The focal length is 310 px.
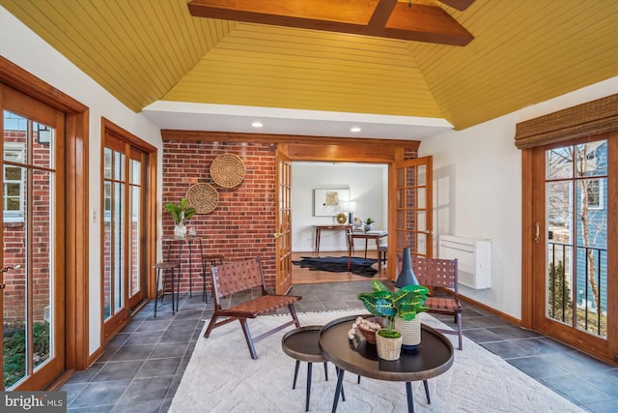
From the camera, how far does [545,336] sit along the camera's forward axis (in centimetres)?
316

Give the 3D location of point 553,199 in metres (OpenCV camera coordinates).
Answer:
(2.50, -0.07, 3.20)

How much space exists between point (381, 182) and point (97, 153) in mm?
7517

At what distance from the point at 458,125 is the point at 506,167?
3.17 ft

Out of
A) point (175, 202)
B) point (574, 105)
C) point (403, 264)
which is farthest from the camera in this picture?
point (175, 202)

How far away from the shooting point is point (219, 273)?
3.03 m

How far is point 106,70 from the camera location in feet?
8.43

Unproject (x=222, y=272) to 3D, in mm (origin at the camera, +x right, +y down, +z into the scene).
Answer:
(-844, 642, 3062)

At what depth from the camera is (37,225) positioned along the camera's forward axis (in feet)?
7.07

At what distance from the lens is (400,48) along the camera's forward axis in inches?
136

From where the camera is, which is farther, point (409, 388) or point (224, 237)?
point (224, 237)

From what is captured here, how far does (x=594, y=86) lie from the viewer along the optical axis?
272 cm

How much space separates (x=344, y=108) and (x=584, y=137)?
7.92 ft

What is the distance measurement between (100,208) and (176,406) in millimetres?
1770

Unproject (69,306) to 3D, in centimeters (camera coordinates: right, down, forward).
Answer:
(-186, 77, 242)

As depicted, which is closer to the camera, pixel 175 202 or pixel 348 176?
pixel 175 202

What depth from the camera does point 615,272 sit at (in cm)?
261

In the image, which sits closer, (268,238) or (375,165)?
(268,238)

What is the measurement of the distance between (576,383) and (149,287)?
181 inches

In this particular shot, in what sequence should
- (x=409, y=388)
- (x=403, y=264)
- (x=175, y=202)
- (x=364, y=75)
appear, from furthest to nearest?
(x=175, y=202)
(x=364, y=75)
(x=403, y=264)
(x=409, y=388)

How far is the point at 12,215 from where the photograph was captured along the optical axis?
1.93 meters

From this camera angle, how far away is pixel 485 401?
80.8 inches

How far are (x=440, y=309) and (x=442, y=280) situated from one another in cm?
53
